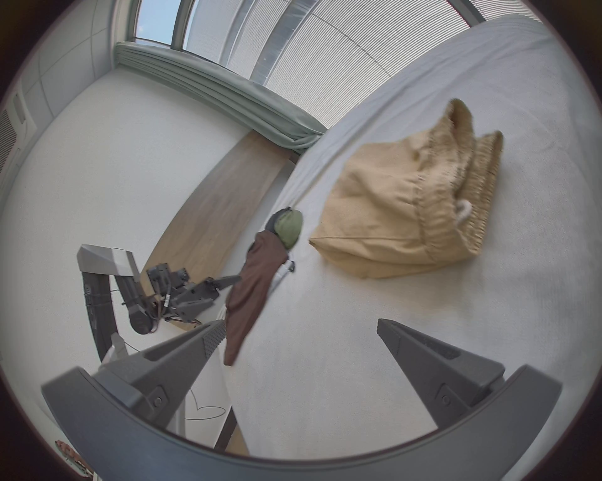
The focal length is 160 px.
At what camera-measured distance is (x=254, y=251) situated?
0.549 meters

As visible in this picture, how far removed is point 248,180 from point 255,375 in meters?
1.073

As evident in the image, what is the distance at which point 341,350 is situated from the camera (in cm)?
15.9

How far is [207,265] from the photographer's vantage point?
815 millimetres

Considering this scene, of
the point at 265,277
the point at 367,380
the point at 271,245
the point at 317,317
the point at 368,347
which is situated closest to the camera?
the point at 367,380

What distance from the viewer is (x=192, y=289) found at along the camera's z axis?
0.863ft

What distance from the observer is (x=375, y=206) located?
0.156 m

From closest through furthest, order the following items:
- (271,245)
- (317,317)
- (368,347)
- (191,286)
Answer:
(368,347) < (317,317) < (191,286) < (271,245)

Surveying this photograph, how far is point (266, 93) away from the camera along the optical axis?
0.895 m

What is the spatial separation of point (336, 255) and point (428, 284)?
11.9 cm

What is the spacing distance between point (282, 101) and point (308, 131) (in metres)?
0.297

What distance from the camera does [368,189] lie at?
16.8cm

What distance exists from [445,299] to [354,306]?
0.101 m

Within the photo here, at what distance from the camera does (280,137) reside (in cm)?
109.6

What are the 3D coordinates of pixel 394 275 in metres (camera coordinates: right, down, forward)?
(0.097, 0.036, 0.151)

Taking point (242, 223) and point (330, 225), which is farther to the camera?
point (242, 223)

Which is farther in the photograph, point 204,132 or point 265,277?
point 204,132

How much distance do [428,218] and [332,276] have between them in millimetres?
162

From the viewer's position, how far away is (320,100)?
0.914 metres

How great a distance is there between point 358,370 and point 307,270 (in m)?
0.205

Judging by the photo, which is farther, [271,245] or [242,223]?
[242,223]

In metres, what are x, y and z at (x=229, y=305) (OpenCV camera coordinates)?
(-0.237, 0.216, 0.494)

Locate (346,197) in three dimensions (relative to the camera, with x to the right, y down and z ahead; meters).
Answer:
(0.063, -0.061, 0.216)
